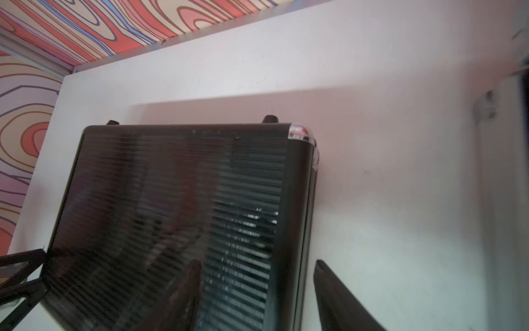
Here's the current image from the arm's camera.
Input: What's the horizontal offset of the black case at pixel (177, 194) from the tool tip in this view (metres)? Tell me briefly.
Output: 0.069 m left, more or less.
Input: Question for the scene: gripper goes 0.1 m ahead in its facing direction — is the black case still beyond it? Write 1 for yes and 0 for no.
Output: 0
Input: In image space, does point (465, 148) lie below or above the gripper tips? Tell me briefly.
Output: Point (465, 148) appears above the gripper tips in the 2D image.
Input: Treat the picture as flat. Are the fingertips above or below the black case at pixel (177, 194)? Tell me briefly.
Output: The fingertips appear below the black case at pixel (177, 194) in the picture.
